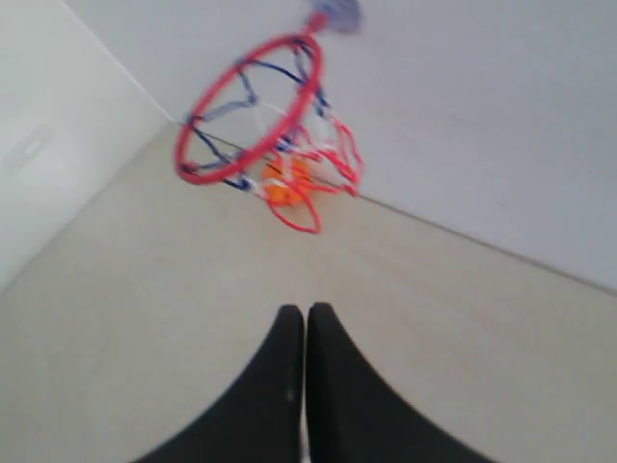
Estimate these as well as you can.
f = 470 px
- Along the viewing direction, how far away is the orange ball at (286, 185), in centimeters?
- 56.2 centimeters
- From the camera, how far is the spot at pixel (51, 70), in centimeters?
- 74.6 centimeters
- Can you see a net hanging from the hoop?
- Yes, a net is hanging from the hoop.
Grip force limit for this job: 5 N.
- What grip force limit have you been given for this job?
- My grip force limit for this job is 5 N.
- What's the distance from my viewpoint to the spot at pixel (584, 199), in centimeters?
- 24.8 centimeters
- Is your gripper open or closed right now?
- My gripper is closed, or very nearly so.
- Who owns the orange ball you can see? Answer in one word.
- Unknown
